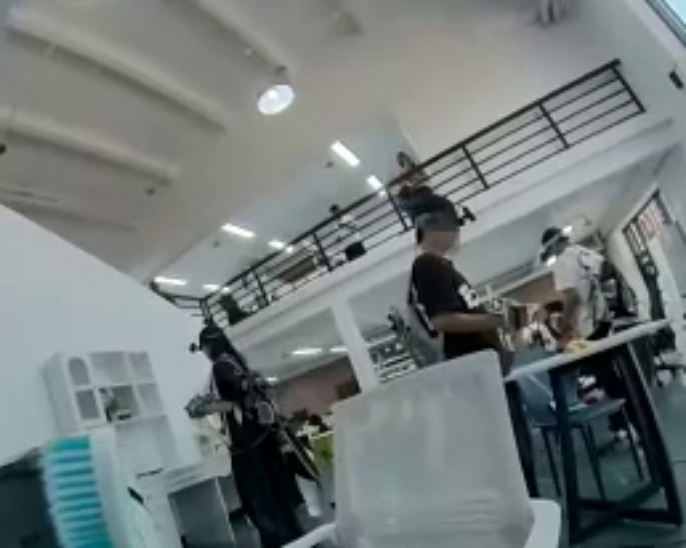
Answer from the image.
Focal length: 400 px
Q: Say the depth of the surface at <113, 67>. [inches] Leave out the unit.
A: 179.6
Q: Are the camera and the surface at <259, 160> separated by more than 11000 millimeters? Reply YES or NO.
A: NO
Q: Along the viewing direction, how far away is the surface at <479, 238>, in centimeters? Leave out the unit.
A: 546.4
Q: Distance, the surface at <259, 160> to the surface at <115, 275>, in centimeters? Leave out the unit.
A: 337.7
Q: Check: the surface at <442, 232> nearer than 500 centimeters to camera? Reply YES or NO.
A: YES
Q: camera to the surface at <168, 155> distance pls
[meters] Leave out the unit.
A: 6.629
